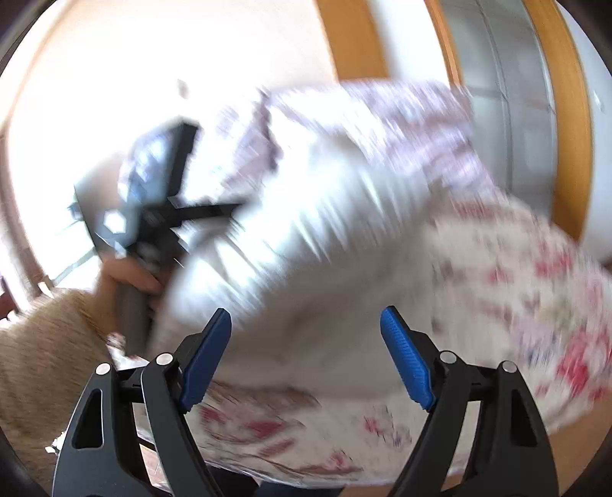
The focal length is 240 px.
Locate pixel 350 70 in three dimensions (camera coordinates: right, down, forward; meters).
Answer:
(0.135, -0.526, 0.544)

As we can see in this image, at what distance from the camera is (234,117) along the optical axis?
59.5cm

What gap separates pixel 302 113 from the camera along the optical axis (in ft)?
1.829

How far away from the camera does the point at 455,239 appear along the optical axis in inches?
13.83

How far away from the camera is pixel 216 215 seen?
0.195 metres

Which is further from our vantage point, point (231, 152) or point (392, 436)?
point (231, 152)

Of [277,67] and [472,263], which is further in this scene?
[277,67]

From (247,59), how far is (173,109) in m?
0.328

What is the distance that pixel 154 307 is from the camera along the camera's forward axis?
0.543 ft

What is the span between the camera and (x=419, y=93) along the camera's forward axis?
473 millimetres

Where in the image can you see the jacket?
[306,249]

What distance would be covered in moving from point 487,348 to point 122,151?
127.8cm

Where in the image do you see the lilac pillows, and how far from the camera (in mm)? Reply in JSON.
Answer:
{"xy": [363, 126], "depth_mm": 498}

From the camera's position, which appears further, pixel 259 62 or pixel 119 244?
pixel 259 62

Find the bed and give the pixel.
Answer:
(536, 306)

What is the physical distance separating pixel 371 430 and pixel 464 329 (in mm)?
144

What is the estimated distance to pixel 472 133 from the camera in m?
0.476

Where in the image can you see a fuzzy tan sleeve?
(41, 355)

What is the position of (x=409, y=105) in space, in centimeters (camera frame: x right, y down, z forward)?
(26.7, -36.4, 48.0)

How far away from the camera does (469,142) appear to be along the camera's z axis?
481 mm

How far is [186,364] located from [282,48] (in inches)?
32.25
